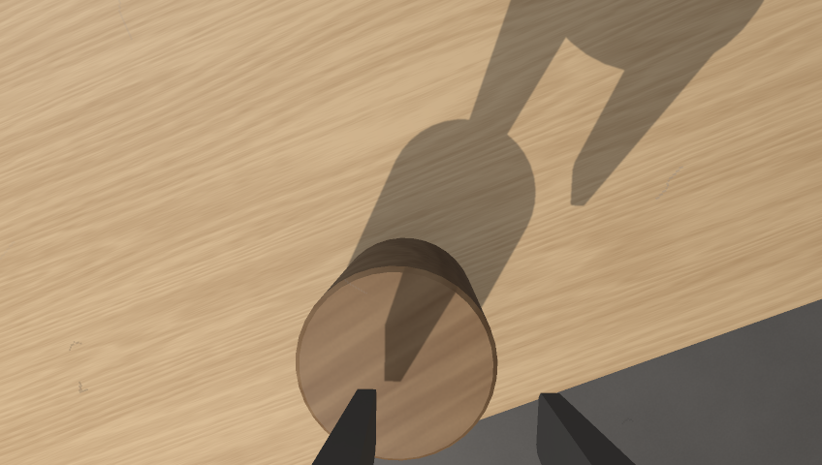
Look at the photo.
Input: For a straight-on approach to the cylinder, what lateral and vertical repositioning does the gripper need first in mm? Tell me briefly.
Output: Shift it 13 mm to the left and 11 mm up.
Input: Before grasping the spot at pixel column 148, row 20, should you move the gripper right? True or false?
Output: False.
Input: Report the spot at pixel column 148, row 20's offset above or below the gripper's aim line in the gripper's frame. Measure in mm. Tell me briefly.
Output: It's 108 mm up.
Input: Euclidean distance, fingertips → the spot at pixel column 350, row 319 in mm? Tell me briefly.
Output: 34 mm from the fingertips.
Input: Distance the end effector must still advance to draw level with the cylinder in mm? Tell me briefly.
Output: 12 mm forward.
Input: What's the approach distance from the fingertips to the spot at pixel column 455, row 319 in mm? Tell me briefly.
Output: The spot at pixel column 455, row 319 is 12 mm ahead.
